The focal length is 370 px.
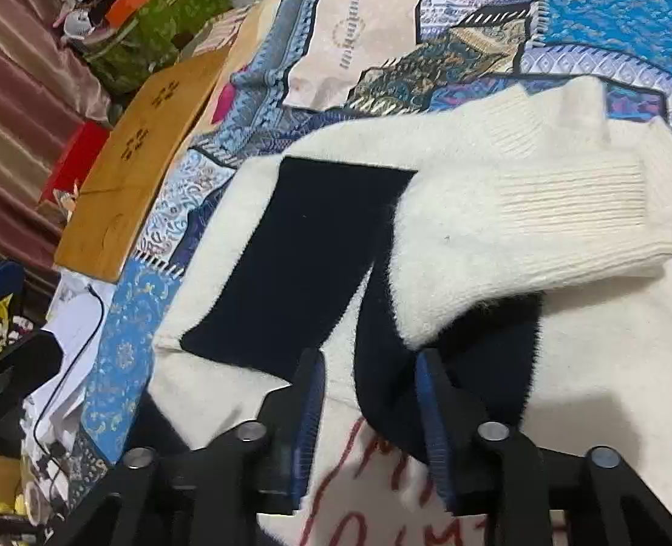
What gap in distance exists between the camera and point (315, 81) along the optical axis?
0.428m

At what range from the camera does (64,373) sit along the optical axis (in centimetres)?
44.2

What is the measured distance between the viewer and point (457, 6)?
36.3 centimetres

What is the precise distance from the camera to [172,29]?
111.1 cm

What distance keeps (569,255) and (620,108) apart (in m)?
0.183

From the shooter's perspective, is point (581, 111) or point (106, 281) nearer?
point (581, 111)

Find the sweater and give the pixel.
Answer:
(500, 232)

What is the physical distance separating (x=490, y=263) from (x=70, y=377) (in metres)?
0.571

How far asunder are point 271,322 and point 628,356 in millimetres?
187

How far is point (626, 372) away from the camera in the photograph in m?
0.119

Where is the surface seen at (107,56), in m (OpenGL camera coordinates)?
(-1.010, 0.919, -1.193)

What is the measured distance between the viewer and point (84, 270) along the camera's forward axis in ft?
1.864

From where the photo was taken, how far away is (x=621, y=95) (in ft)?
0.631

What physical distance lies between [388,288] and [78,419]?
52.1 centimetres

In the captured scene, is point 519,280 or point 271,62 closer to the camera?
point 519,280

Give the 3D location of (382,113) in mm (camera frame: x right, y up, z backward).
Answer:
(38, 136, -298)

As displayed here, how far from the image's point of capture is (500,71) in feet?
0.834
